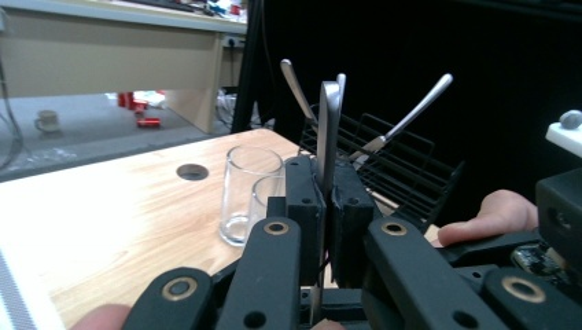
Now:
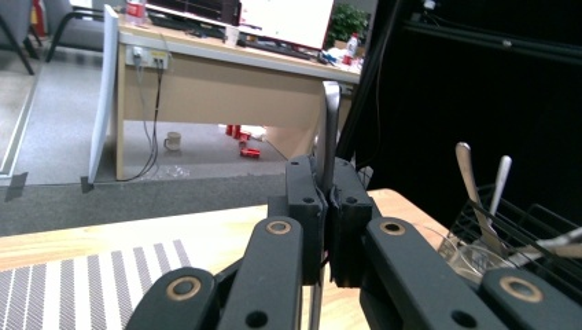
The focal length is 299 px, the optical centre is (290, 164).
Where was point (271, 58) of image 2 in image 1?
[145, 11]
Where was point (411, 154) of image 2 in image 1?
hidden
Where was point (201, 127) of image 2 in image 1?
[85, 101]
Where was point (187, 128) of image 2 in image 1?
[68, 105]
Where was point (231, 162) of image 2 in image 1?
[127, 136]
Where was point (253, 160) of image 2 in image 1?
[153, 130]
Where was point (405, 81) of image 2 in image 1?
[290, 26]
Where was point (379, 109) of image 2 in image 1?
[270, 57]
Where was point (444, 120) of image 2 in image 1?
[329, 61]
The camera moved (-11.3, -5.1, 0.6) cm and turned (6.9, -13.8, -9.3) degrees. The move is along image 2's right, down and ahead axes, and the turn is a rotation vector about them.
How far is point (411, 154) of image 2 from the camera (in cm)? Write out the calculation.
Match in image 1: hidden, so can't triangulate
Estimated depth ≈ 143.6 cm
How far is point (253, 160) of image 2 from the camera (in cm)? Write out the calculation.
Match in image 1: (153, 130)
Lens distortion: small
Corrected for the turn = (153, 130) rotated by (-6.9, 13.8, 9.3) degrees = (237, 153)
Disparity in x = 237 - 253 = -16 px
Pixels from centre = 237 - 290 = -53 px
Depth = (focal length * move right - pixels from centre * move ahead) / disparity = (299 * (-11.3) - (-53) * 0.6) / (-16) = (-3378.7 - (-31.8)) / (-16) = -3346.9 / (-16) = 209.2 cm
